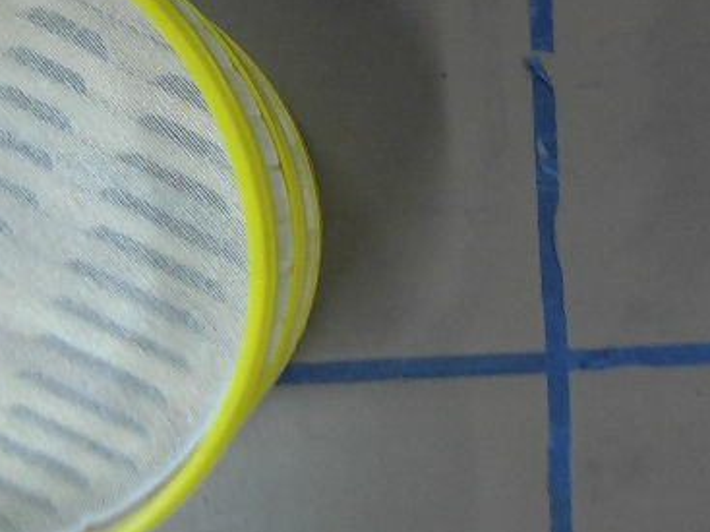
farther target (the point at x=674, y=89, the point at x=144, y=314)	The point at x=674, y=89
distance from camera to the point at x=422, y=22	38.5 cm
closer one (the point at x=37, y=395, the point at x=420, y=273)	The point at x=37, y=395
